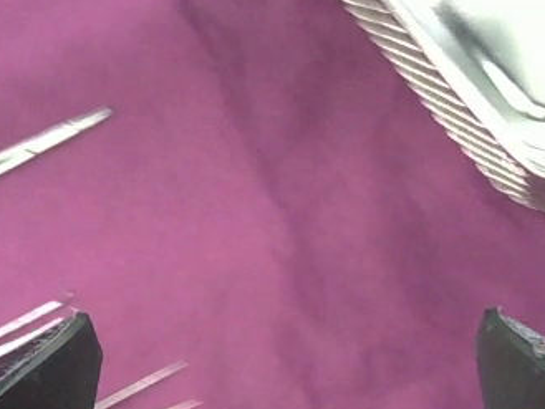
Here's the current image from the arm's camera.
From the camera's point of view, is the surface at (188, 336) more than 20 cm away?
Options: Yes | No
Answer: Yes
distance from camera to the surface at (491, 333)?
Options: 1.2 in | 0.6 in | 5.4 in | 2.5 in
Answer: 5.4 in
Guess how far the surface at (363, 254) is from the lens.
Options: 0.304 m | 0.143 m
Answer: 0.304 m
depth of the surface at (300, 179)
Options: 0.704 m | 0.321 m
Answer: 0.321 m
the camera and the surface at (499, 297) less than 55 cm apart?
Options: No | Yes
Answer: Yes
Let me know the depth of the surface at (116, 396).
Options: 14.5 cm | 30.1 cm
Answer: 30.1 cm
